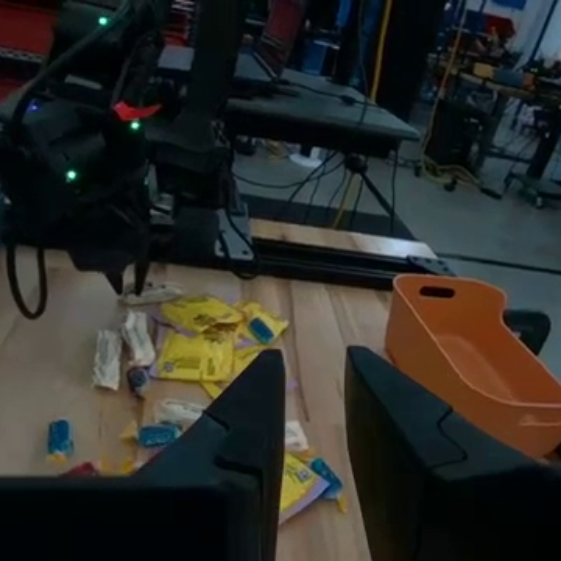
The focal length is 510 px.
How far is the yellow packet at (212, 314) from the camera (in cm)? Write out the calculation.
Physical size ≈ 8.5 cm
Edges: (162, 314), (242, 314)
Apparent size = 242 − 162 = 80 px
Distance = focal length × physical size ÷ apparent size = 510 × 8.5 ÷ 80 = 54.2 cm
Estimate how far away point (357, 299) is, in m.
0.658
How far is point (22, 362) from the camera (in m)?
0.449
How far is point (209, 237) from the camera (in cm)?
65.9
